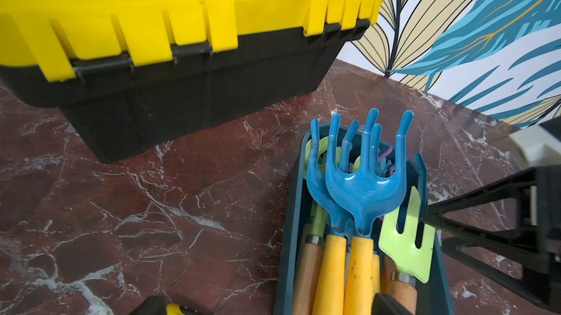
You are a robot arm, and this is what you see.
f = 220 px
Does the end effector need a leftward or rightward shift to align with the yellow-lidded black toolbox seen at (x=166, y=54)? Left
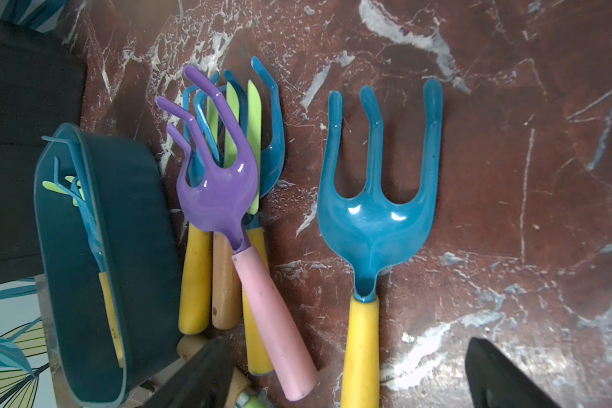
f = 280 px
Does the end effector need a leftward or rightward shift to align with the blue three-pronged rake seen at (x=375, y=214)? Right
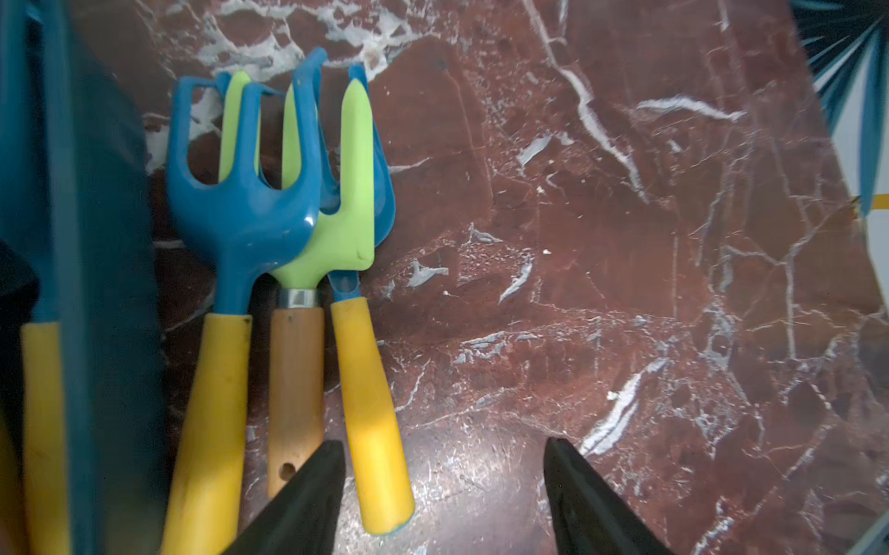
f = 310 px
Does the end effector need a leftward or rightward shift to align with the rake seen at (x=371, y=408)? Left
